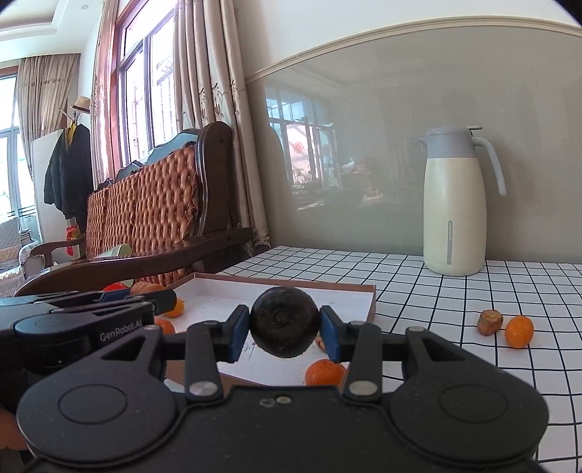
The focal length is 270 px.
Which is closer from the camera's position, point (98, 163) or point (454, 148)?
point (454, 148)

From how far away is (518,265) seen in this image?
40.7 cm

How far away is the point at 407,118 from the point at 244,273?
52.6 cm

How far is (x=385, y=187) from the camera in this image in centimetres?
61.3

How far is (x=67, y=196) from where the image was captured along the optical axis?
5.494 ft

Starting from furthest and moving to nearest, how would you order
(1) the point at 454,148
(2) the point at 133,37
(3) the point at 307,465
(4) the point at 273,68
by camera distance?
(2) the point at 133,37, (4) the point at 273,68, (1) the point at 454,148, (3) the point at 307,465

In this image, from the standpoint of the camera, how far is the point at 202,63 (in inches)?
29.77

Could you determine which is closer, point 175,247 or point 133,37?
point 175,247

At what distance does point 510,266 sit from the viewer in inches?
16.22

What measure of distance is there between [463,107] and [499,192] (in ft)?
0.727

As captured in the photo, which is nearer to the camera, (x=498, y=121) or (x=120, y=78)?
(x=498, y=121)

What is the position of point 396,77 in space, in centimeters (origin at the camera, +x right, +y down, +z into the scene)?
(26.5, -40.2, 51.2)

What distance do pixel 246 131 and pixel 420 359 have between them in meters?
0.822

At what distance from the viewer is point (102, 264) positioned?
0.454 m

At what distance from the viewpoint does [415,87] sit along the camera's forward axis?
493mm

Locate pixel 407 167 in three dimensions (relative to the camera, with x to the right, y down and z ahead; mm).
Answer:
(284, -184, 566)

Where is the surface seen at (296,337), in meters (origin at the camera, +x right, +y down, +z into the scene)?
(0.006, 0.043, 0.124)

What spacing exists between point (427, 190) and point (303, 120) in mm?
407

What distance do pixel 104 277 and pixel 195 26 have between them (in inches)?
36.00

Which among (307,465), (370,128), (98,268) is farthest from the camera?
(370,128)

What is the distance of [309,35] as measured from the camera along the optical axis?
0.612 metres

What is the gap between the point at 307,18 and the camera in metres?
0.594
